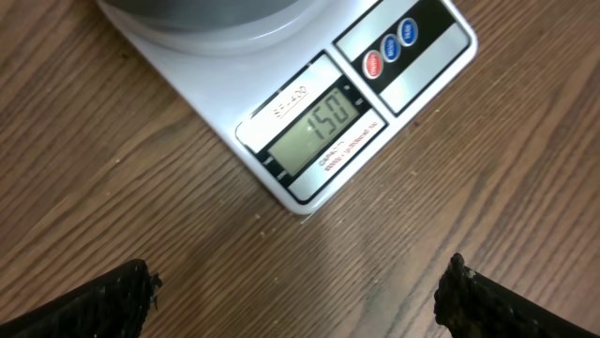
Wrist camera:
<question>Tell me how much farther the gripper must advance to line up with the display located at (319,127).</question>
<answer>0.089 meters</answer>
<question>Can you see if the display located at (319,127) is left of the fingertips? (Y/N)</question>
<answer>N</answer>
